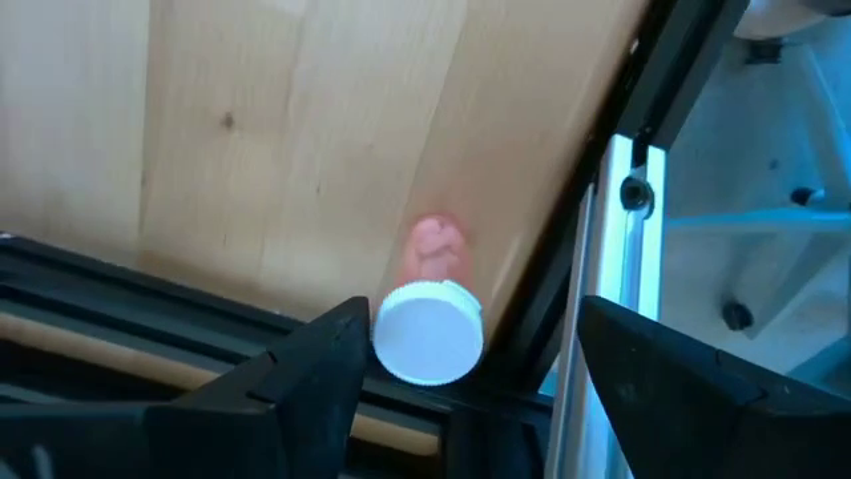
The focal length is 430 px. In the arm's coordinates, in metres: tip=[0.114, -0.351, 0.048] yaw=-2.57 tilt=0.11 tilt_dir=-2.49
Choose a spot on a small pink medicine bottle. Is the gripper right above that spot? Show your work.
Small pink medicine bottle: pixel (427, 327)
Where the gripper would land: (469, 319)
Offset right in the image: about -0.011 m
Offset up in the image: about 0.003 m
Image right, in the arm's axes = (cos(yaw), sin(yaw)) = (cos(-2.57), sin(-2.57)) = (-0.841, -0.541)
Image up, in the arm's axes = (-sin(yaw), cos(yaw)) = (0.541, -0.841)
Move = offset right * image right + offset up * image up = -0.011 * (-0.841, -0.541) + 0.003 * (0.541, -0.841) = (0.011, 0.003) m
New position = tip + move = (0.114, -0.351) + (0.011, 0.003) = (0.125, -0.348) m
Distance to move = sqrt(0.011^2 + 0.003^2) = 0.011 m
Lined up (within 0.02 m)? 0.011 < 0.02, so yes
